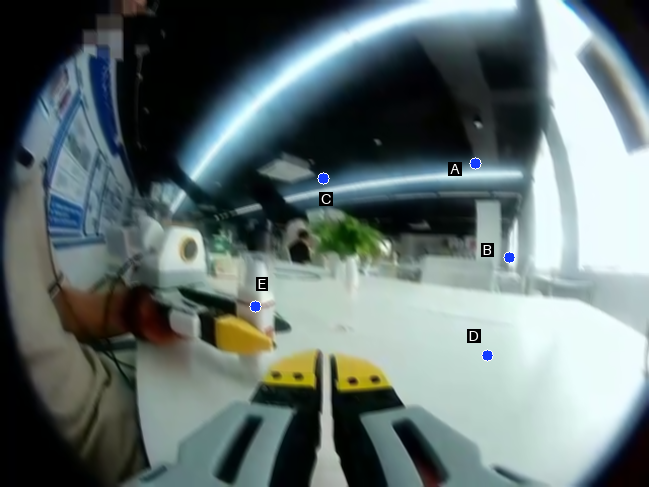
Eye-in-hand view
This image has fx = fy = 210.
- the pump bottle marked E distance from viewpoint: 0.16 m
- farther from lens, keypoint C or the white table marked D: keypoint C
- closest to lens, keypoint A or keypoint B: keypoint A
